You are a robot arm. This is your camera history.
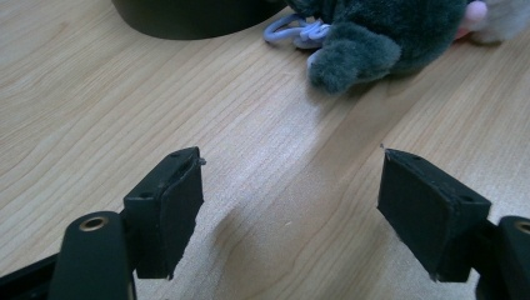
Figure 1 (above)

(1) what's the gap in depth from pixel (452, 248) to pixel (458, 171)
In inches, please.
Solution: 2.0
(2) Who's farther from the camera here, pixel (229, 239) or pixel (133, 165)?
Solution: pixel (133, 165)
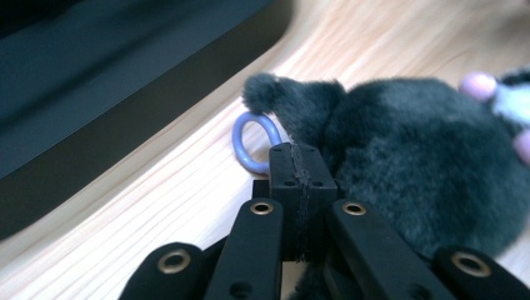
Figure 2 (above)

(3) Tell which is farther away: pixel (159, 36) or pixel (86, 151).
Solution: pixel (159, 36)
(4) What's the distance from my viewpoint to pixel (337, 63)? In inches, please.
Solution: 6.5
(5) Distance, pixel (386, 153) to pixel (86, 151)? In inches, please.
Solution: 4.7
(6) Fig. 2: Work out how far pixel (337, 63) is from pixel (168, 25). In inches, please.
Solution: 4.6
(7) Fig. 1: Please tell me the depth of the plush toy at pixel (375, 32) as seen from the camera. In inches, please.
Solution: 4.5
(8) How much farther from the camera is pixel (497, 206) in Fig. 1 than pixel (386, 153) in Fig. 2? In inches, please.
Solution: 0.9
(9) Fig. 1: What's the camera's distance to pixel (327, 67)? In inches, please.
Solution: 4.1
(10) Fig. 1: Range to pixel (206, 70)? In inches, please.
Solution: 6.4
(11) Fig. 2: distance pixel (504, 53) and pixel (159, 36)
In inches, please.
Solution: 8.5
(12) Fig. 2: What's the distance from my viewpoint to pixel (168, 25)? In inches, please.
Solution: 7.3
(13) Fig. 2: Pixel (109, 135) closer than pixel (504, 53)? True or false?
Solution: True
